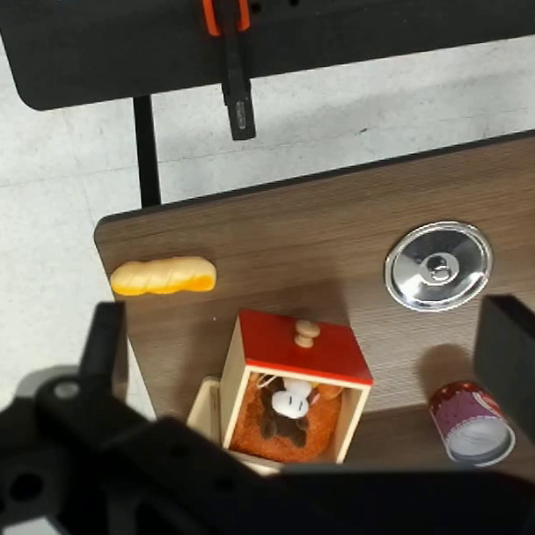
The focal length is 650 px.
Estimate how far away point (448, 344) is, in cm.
65.3
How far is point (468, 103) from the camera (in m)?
1.233
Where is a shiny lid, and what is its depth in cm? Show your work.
Location: (439, 261)
Opposite edges: (385, 266), (491, 266)
Apparent size = 491 − 385 = 106 px
Actual size ≈ 9.5 cm
Depth = focal length × actual size ÷ apparent size = 650 × 9.5 ÷ 106 = 58.3 cm
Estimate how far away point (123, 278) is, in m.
0.617
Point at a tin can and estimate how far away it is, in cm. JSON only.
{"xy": [474, 430], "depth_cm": 61.8}
